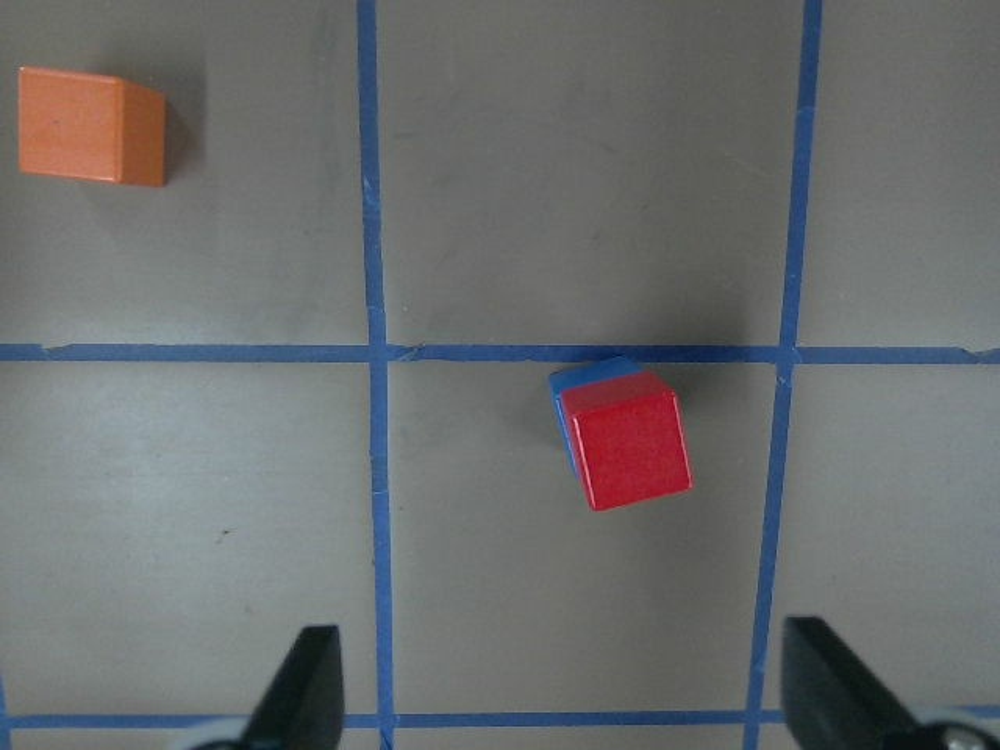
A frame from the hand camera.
gripper aperture needed for the red block at (627,433), in cm? Just the number.
5.0
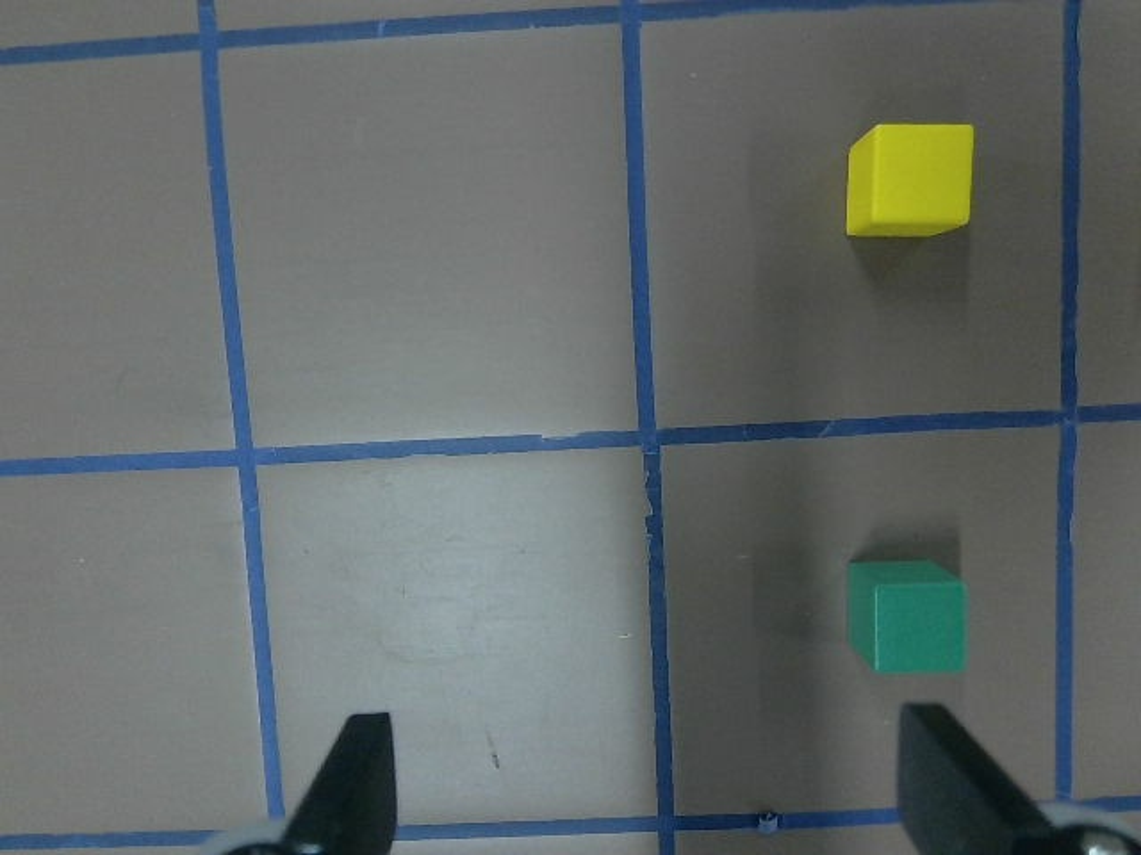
gripper aperture needed for the yellow cube at (910,170), in cm? Just the number.
6.0
